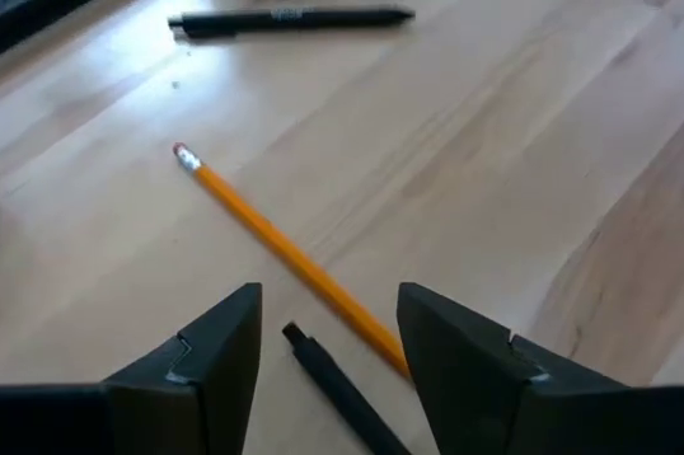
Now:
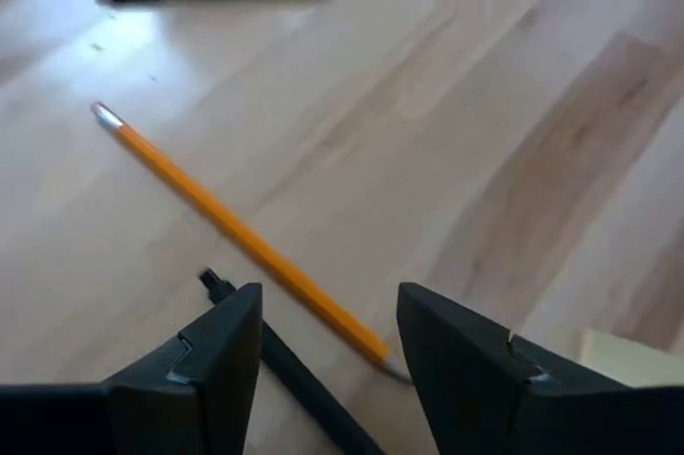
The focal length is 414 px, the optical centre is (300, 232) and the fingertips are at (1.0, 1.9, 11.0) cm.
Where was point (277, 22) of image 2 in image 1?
[354, 57]
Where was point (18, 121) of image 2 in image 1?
[100, 160]
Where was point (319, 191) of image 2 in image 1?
[402, 240]
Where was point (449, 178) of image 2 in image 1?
[543, 232]
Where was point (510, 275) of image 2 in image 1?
[618, 342]
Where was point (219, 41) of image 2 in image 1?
[294, 79]
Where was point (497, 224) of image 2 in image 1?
[601, 284]
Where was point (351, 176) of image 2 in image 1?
[436, 226]
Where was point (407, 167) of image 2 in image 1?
[496, 218]
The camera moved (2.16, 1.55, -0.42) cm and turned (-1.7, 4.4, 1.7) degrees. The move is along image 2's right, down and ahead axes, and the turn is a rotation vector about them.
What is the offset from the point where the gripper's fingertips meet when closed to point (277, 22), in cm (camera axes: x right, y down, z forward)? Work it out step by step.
In image 1: (354, 57)
Lens distortion: small
With the camera's turn undone = (354, 57) rotated by (1.7, -4.4, -1.7) degrees = (317, 42)
Shift in x = 317 - 277 = 40 px
Pixels from centre = 317 - 300 = 17 px
Depth = (focal length * move right - pixels from centre * move ahead) / shift = (414 * 2.16 - 17 * (-0.42)) / 40 = (894.24 - (-7.14)) / 40 = 901.38 / 40 = 22.5 cm
Right of the camera = (x - centre x) * depth / focal length = (277 - 300) * 22.5 / 414 = -1.2 cm
Down from the camera = (y - centre y) * depth / focal length = (22 - 232) * 22.5 / 414 = -11.4 cm
Offset = (right, down, depth) - fingertips = (-1.2, -11.4, 22.5) - (1.0, 1.9, 11.0) = (-2.2, -13.3, 11.5) cm
Is that point where the fingertips would close? no
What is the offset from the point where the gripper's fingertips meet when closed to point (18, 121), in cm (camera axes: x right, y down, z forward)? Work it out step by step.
In image 1: (100, 160)
Lens distortion: small
With the camera's turn undone = (100, 160) rotated by (1.7, -4.4, -1.7) degrees = (56, 151)
Shift in x = 56 - 18 = 38 px
Pixels from centre = 56 - 300 = -244 px
Depth = (focal length * move right - pixels from centre * move ahead) / shift = (414 * 2.16 - (-244) * (-0.42)) / 38 = (894.24 - 102.48) / 38 = 791.76 / 38 = 20.8 cm
Right of the camera: about -14.4 cm
Down from the camera: about -5.6 cm
Offset = (right, down, depth) - fingertips = (-14.4, -5.6, 20.8) - (1.0, 1.9, 11.0) = (-15.4, -7.5, 9.8) cm
Is that point where the fingertips would close? no
